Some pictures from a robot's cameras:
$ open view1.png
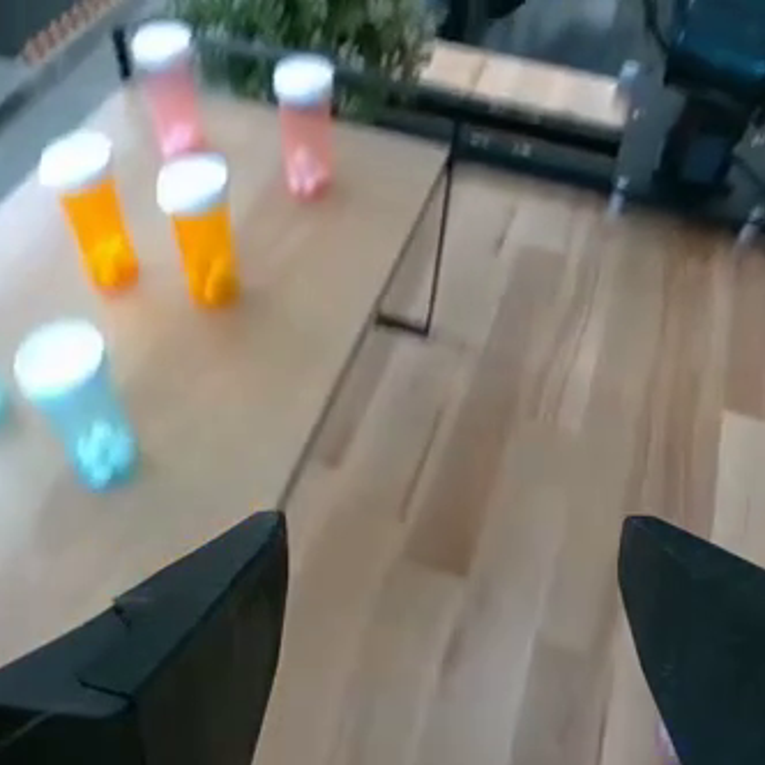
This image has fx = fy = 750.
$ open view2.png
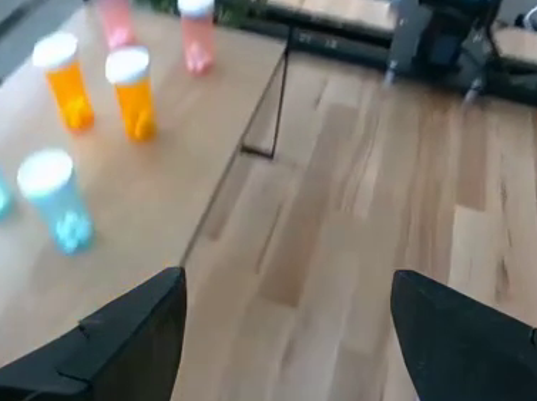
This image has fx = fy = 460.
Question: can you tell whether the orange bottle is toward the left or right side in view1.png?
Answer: left

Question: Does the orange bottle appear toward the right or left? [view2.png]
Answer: left

